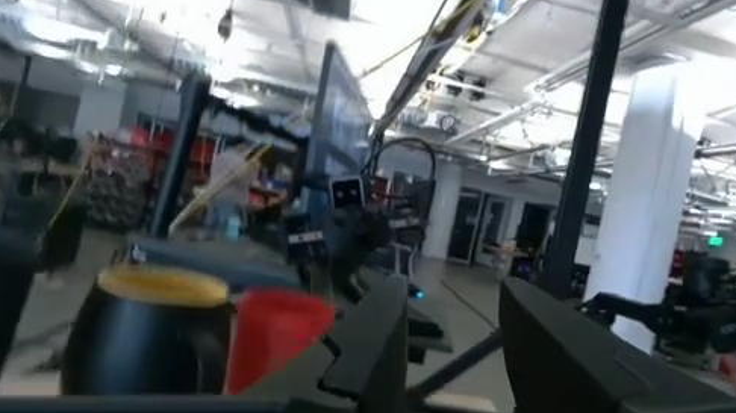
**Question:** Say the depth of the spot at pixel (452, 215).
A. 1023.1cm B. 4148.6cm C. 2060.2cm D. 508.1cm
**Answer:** D.

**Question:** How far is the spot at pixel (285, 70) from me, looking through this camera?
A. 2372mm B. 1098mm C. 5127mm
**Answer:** C.

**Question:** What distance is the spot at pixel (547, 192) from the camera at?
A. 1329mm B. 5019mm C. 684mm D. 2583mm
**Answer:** B.

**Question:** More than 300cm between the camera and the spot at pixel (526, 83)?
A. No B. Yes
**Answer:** B.

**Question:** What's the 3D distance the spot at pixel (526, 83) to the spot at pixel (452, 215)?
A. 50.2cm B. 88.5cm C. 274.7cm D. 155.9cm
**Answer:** D.

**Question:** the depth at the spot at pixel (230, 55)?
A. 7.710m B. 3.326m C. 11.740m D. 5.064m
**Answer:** D.

